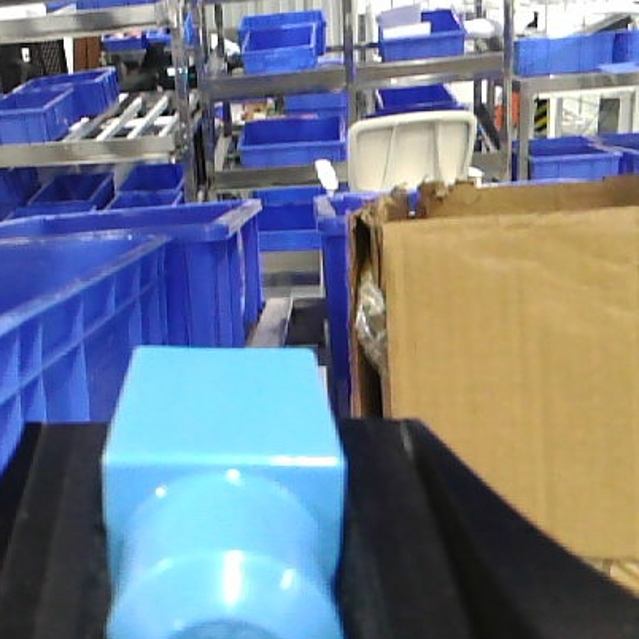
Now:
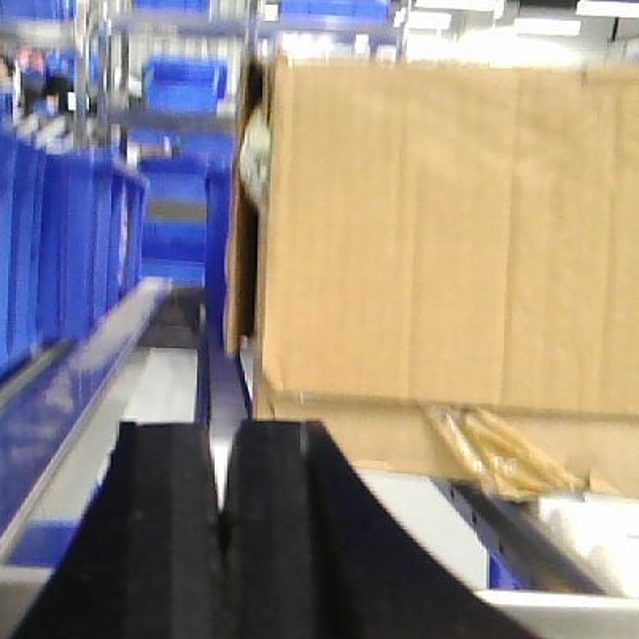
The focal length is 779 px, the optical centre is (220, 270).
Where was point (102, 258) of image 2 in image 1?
[225, 319]
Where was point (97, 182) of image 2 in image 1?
[214, 250]
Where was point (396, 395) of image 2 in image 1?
hidden
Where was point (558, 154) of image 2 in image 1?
out of view
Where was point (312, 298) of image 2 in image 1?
hidden
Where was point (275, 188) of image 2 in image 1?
[394, 354]
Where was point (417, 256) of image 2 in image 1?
[545, 412]
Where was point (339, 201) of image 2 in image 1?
[459, 361]
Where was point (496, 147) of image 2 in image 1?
[620, 302]
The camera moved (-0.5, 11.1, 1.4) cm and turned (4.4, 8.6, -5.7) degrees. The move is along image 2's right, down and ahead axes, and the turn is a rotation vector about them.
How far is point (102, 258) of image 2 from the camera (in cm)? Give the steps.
Same point in image 1: (225, 319)
Lens distortion: small
Corrected for the turn = (225, 319) rotated by (-4.4, -8.6, 5.7) degrees = (99, 375)
Parallax in y = 375 - 258 = 117 px
Pixels from centre = 375 - 270 = 105 px
Depth = (focal length × move down - pixels from centre × move ahead) / parallax = (779 × 11.1 - 105 × 1.4) / 117 = (8646.9 - 147) / 117 = 8499.9 / 117 = 72.6 cm
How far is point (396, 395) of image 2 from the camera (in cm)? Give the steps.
Same point in image 1: hidden, so can't triangulate
Depth by eye ≈ 36.0 cm
